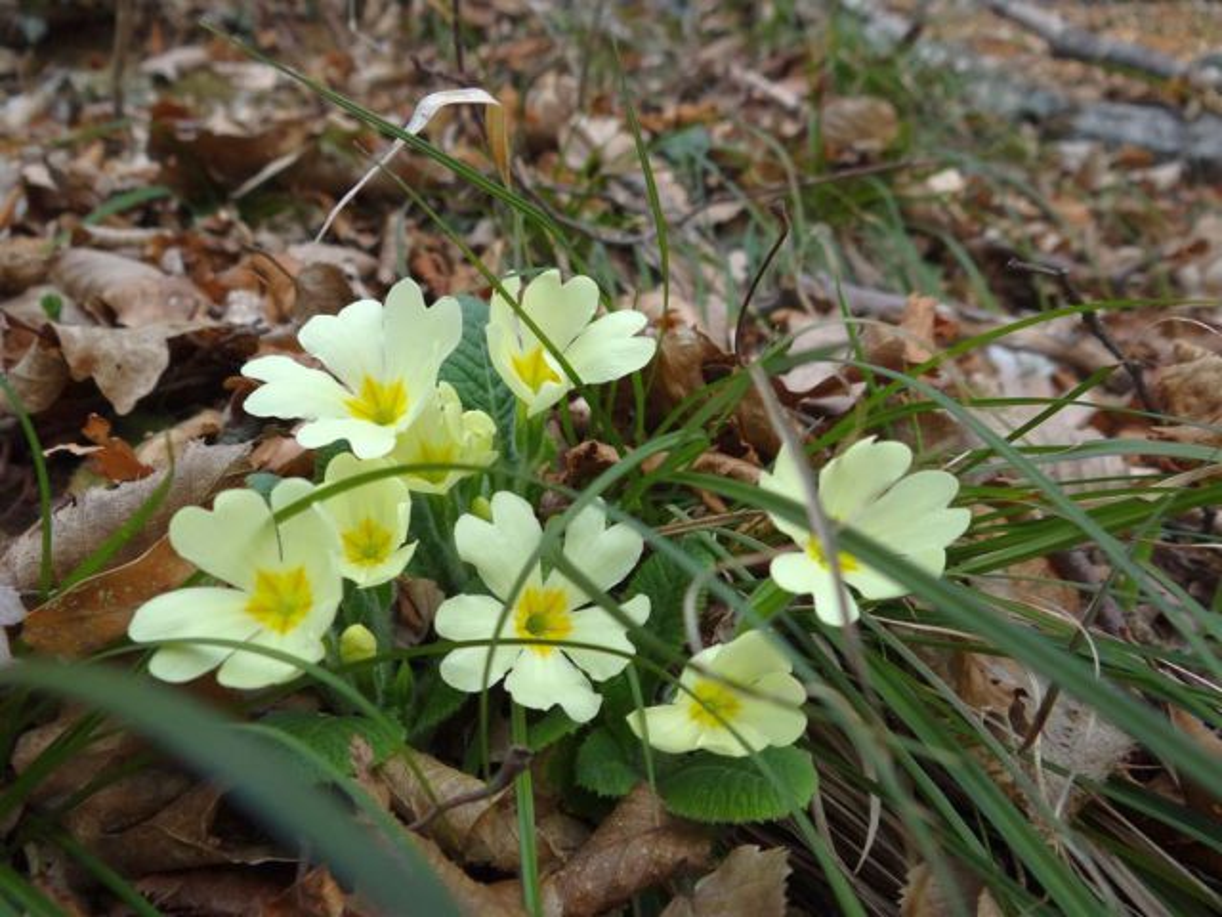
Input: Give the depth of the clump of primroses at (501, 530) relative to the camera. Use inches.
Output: Approx. 9.4 in.
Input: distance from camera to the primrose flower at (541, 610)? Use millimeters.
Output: Approx. 245 mm.
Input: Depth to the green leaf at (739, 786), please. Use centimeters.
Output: Approx. 24.2 cm.
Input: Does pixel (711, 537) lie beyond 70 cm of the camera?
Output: No.
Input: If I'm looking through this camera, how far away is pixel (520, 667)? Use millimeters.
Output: Approx. 235 mm.
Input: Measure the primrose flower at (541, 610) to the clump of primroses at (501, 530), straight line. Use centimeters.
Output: Approx. 1.6 cm.
